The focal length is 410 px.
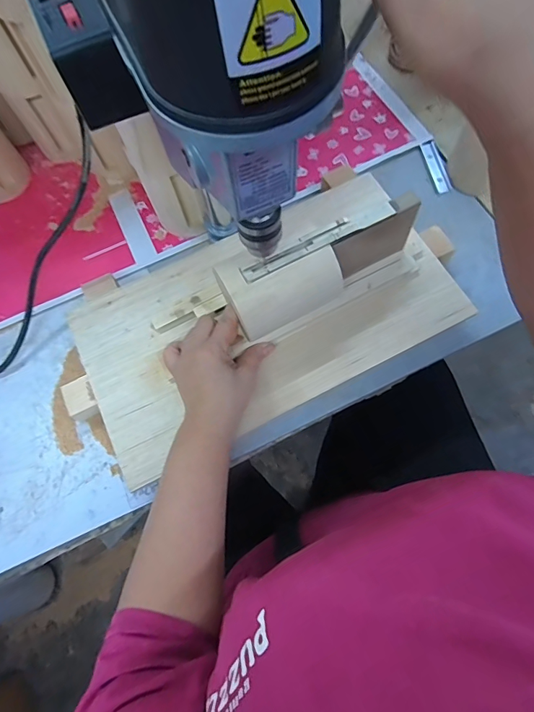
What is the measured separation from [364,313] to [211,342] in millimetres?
164

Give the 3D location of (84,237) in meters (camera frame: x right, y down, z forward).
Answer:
(-0.231, -0.149, 0.519)

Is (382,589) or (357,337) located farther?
(357,337)

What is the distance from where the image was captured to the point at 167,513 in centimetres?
31.7

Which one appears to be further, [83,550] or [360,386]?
[83,550]

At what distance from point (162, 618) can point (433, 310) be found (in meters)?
0.366

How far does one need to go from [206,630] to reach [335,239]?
12.52 inches

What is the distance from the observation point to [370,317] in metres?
0.423

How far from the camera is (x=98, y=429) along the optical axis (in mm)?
436

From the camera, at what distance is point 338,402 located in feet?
1.431

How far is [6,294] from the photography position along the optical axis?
499mm

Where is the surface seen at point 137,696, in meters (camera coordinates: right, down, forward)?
(-0.076, 0.200, 0.241)

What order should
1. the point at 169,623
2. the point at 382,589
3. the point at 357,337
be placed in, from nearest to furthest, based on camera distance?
1. the point at 382,589
2. the point at 169,623
3. the point at 357,337

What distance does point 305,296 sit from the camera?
36.3 centimetres

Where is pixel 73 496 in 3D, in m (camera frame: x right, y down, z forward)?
(-0.194, 0.141, 0.412)

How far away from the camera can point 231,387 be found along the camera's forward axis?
0.361 metres

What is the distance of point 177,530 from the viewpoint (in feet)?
1.004

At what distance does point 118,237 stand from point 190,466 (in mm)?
328

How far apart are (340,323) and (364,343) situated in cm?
3.1

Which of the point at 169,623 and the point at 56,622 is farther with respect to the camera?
the point at 56,622

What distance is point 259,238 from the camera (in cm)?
30.1

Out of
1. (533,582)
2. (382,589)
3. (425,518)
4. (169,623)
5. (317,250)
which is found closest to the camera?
(533,582)

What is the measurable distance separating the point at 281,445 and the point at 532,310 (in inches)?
34.63
